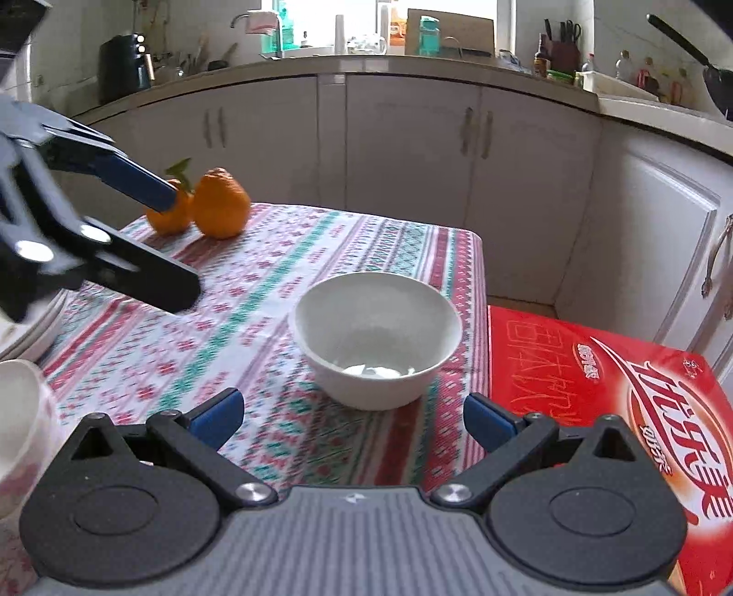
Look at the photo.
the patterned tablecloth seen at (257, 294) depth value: 32.1 centimeters
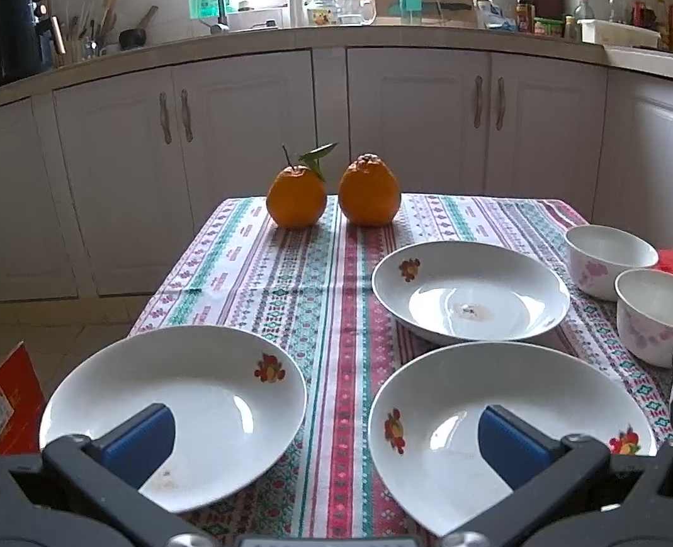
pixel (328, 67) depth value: 110.8 centimeters
